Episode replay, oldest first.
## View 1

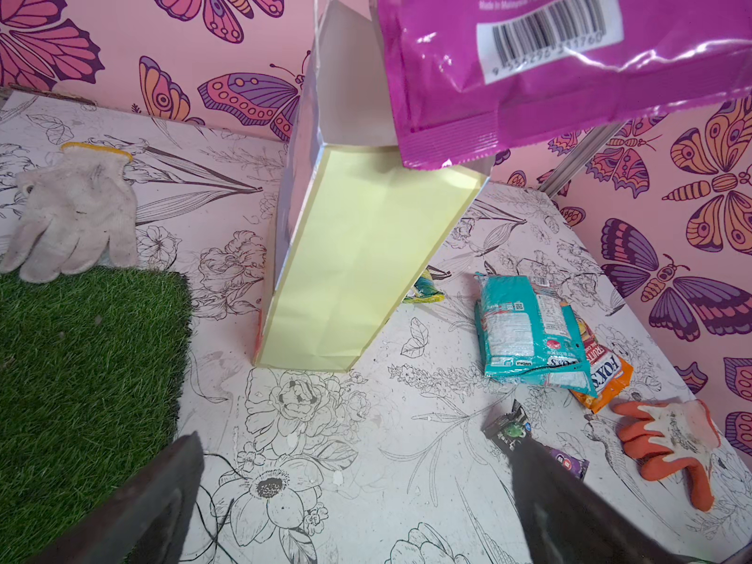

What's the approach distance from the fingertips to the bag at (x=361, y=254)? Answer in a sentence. The approach-axis offset between the TCP and the bag at (x=361, y=254) is 13.7 centimeters.
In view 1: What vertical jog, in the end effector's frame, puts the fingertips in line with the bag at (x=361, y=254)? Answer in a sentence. In the eye-in-hand camera, the up/down gap between the gripper's aim and the bag at (x=361, y=254) is 0.3 centimeters up.
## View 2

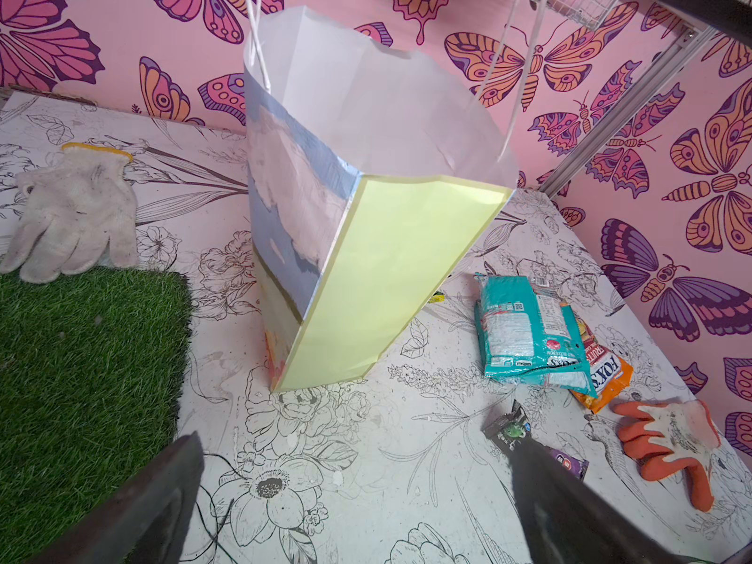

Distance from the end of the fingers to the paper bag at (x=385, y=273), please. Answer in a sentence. The paper bag at (x=385, y=273) sits 14.3 centimeters from the gripper's fingertips.
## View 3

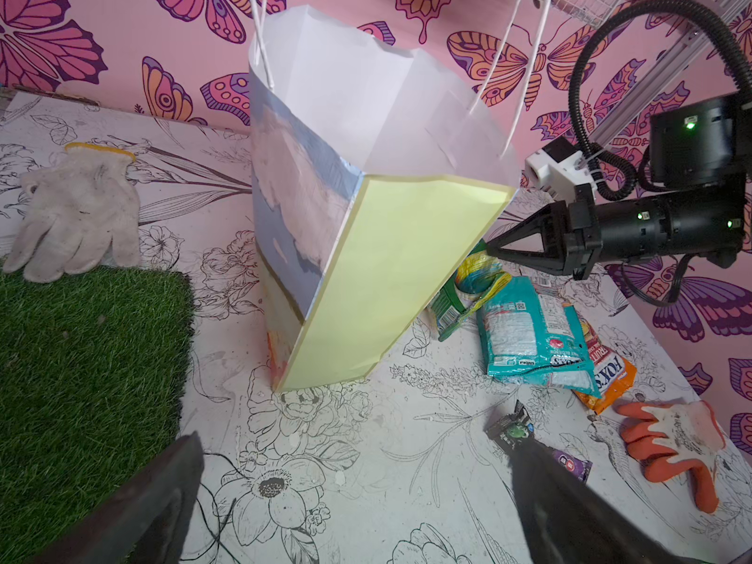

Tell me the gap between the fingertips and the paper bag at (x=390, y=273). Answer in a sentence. The distance from the fingertips to the paper bag at (x=390, y=273) is 14.7 centimeters.
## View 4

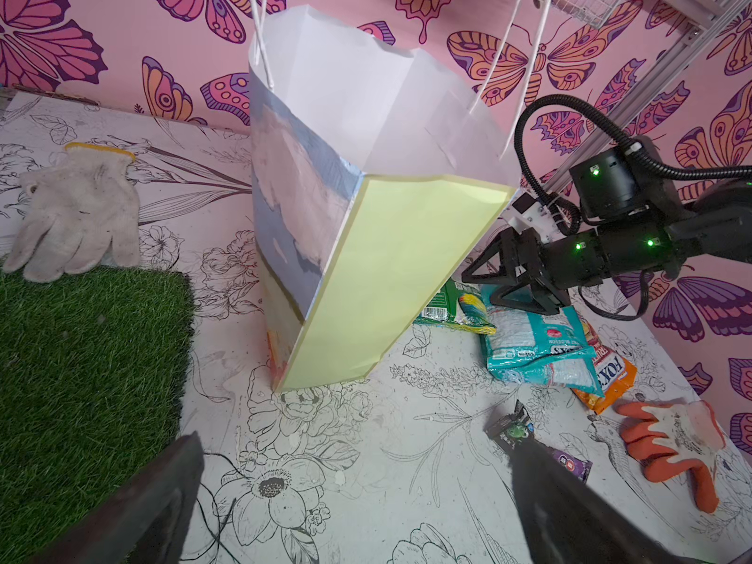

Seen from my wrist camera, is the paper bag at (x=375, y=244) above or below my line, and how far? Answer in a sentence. In tool coordinates, the vertical delta from the gripper's pointing axis to the paper bag at (x=375, y=244) is 1.3 centimeters up.
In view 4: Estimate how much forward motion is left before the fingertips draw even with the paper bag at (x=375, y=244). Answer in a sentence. Ignoring sideways offset, the paper bag at (x=375, y=244) is ahead of the fingertips along the gripper's pointing direction by 12.9 centimeters.
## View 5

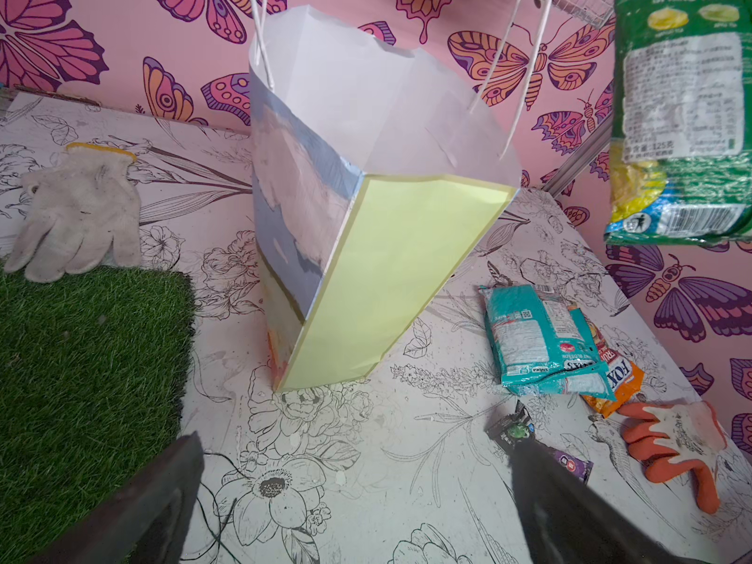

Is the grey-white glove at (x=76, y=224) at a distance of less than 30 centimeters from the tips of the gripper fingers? No.
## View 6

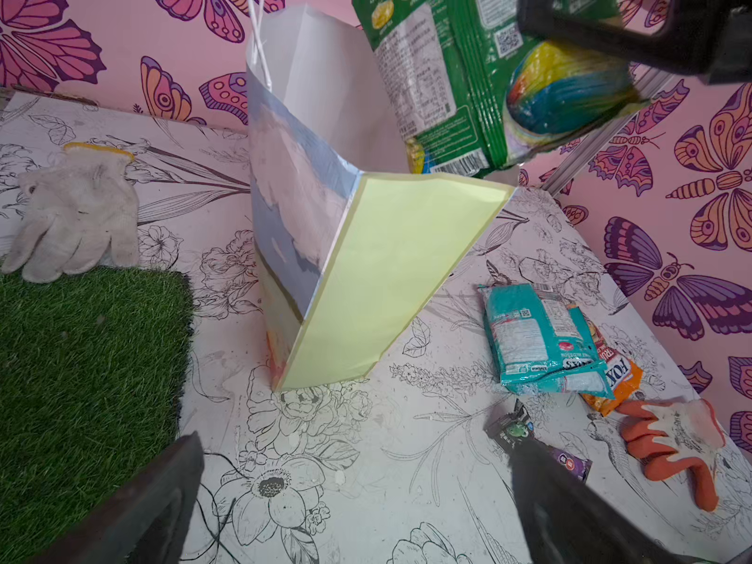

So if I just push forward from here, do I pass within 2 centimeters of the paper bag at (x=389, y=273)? No.
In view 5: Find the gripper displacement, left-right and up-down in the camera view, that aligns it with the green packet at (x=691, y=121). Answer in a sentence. Depth aside, aligning with the green packet at (x=691, y=121) needs a move of 17.3 centimeters to the right and 8.1 centimeters up.
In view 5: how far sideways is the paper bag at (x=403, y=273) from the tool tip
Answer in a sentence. Lining my fingers up with the paper bag at (x=403, y=273) takes a sideways move of 3.8 centimeters to the right.
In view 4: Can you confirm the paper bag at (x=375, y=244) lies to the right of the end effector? Yes.
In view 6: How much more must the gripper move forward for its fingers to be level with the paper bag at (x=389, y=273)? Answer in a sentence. Depth-wise, along the approach, the paper bag at (x=389, y=273) lies in front of the fingers by 14.4 centimeters.
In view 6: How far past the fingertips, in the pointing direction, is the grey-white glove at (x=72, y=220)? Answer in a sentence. The approach-axis offset between the TCP and the grey-white glove at (x=72, y=220) is 29.0 centimeters.
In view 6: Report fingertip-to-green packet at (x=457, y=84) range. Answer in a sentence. The Euclidean distance from the gripper fingertips to the green packet at (x=457, y=84) is 19.1 centimeters.
